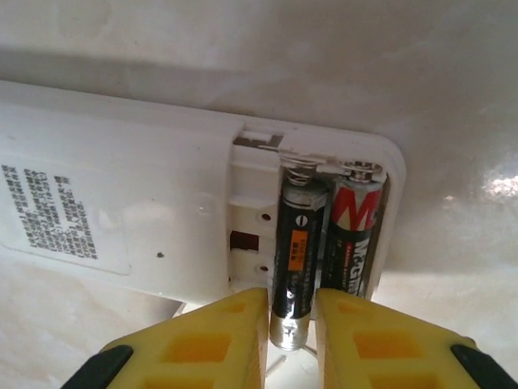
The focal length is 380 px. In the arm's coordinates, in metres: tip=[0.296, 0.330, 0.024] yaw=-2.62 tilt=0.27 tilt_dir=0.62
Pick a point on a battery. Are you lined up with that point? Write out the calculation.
Battery: pixel (356, 196)
Going straight down, the gripper lands at: (292, 306)
Gap right in the image ≈ 0.013 m
Gap up in the image ≈ 0.034 m
Image right, in the arm's axes = (cos(yaw), sin(yaw)) = (cos(-2.62), sin(-2.62)) = (-0.867, -0.498)
Image up, in the arm's axes = (-sin(yaw), cos(yaw)) = (0.498, -0.867)
Move = gap right × image right + gap up × image up = 0.013 × (-0.867, -0.498) + 0.034 × (0.498, -0.867) = (0.006, -0.036) m
Goal = tip + move = (0.296, 0.330) + (0.006, -0.036) = (0.302, 0.294) m
Distance to move = √(0.006² + (-0.036)²) = 0.036 m
Lined up (within 0.02 m)? 0.036 ≥ 0.02, so no
